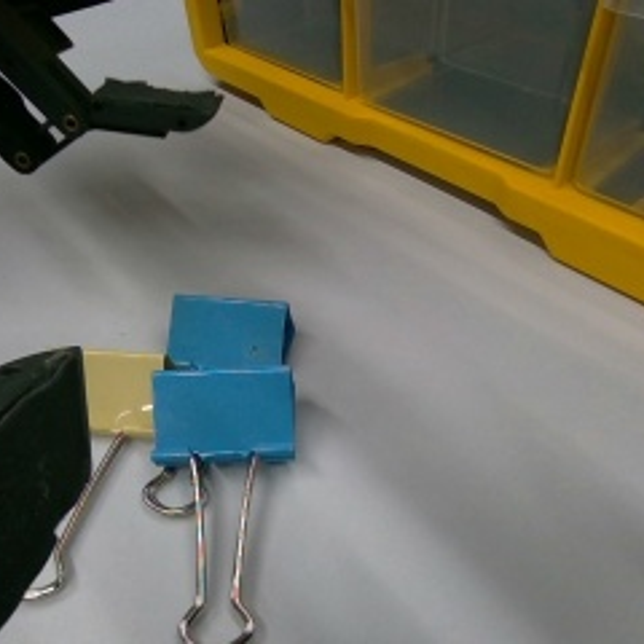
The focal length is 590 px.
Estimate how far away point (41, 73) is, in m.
0.18
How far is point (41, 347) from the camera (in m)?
0.22
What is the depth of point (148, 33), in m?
0.47
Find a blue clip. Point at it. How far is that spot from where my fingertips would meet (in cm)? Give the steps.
Where the fingertips would meet: pixel (359, 356), depth ≈ 11.2 cm
Blue clip: pixel (232, 334), depth ≈ 19.9 cm
Forward = object depth - fingertip depth = 19.9 - 11.2 = 8.7 cm
Right of the fingertips ≈ -3.6 cm
Down from the fingertips ≈ -0.2 cm
Total distance = sqrt(forward^2 + right^2 + down^2) = sqrt(8.7^2 + (-3.6)^2 + (-0.2)^2) = 9.4 cm
